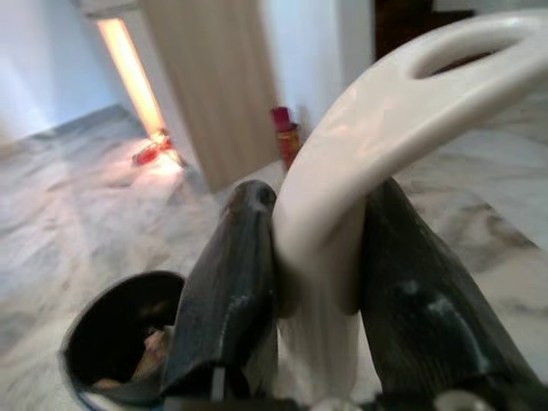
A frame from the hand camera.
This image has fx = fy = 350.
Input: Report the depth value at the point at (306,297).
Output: It's roughly 7.2 centimeters from the lens.
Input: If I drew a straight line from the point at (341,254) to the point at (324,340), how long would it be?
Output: About 2.8 centimeters, straight-line.
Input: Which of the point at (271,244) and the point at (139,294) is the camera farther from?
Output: I'd go with the point at (139,294).
